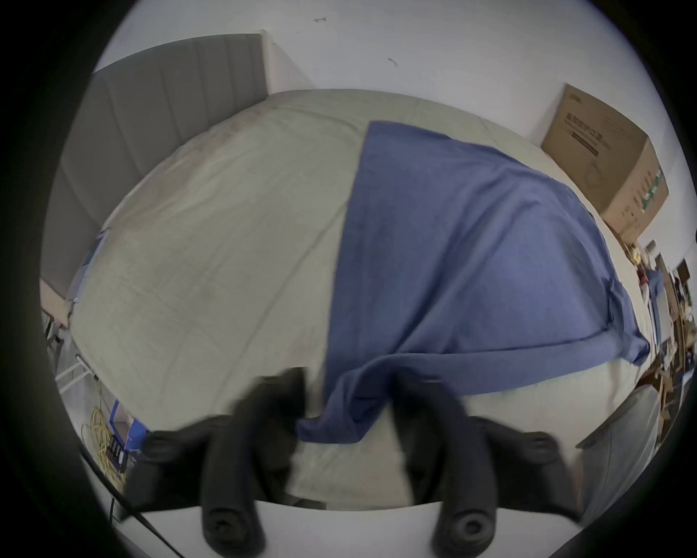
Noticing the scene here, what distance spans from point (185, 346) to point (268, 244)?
11.7 centimetres

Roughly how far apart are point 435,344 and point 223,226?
23.6cm

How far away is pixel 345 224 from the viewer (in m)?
0.194

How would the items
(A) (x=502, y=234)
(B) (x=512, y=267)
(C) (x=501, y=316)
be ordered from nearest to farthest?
1. (C) (x=501, y=316)
2. (B) (x=512, y=267)
3. (A) (x=502, y=234)

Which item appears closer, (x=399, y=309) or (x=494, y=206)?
(x=399, y=309)

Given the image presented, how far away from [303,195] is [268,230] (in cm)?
6.1

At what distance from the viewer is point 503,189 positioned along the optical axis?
247 millimetres

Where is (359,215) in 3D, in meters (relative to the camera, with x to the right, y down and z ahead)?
(0.011, -0.065, 0.200)

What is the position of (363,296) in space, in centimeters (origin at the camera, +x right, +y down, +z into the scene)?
(1.1, 1.4, 16.5)

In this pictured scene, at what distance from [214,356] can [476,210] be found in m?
0.315

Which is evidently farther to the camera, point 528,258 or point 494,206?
point 494,206

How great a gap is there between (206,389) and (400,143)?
0.406 m

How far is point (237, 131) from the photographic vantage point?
359 mm

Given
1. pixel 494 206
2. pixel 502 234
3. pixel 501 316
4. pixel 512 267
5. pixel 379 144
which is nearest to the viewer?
pixel 501 316

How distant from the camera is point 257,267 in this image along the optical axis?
0.167m

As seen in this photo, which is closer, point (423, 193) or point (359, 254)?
point (359, 254)

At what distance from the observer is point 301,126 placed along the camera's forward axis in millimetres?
344

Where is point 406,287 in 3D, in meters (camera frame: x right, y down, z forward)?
(0.049, 0.006, 0.171)

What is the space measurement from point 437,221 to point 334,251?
4.59 inches

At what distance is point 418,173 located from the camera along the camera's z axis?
245 mm

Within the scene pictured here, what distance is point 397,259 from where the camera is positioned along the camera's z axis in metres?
0.176

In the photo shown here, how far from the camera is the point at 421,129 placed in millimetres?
330

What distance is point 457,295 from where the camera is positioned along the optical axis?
169 mm
